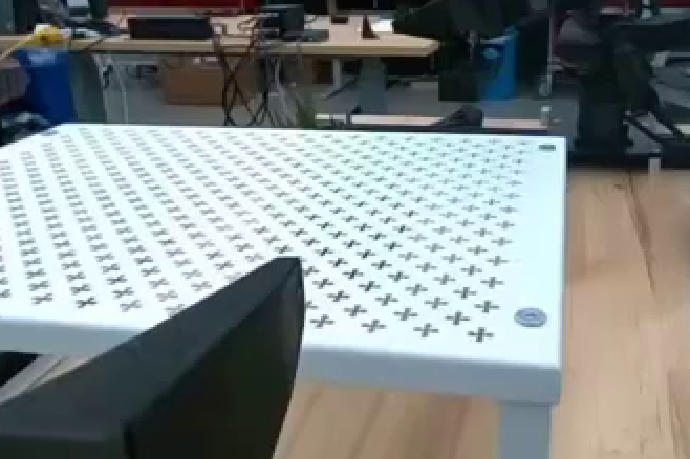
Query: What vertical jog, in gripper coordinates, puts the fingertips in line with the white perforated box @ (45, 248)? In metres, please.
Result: Down: 0.059 metres.
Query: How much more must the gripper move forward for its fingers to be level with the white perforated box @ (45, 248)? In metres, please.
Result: 0.135 metres.
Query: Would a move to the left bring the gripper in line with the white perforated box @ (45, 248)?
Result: Yes.
